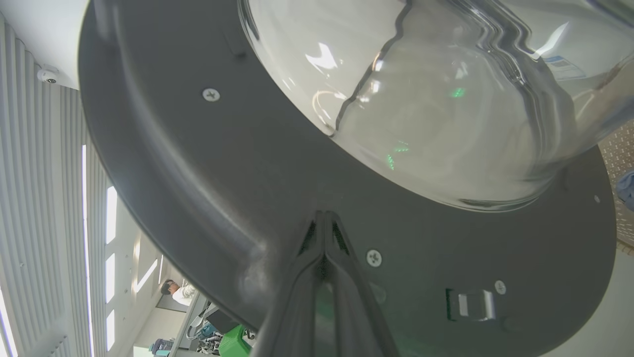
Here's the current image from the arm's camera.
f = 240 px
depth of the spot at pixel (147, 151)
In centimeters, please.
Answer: I'd say 11.1 cm.
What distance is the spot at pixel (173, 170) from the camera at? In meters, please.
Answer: Estimated at 0.109 m.
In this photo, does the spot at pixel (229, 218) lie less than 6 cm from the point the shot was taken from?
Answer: no
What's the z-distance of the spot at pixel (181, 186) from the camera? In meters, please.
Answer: Close to 0.108 m.
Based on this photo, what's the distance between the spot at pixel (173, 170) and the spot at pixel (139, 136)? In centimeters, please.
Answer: Close to 2.4 cm.
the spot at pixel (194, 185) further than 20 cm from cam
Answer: no
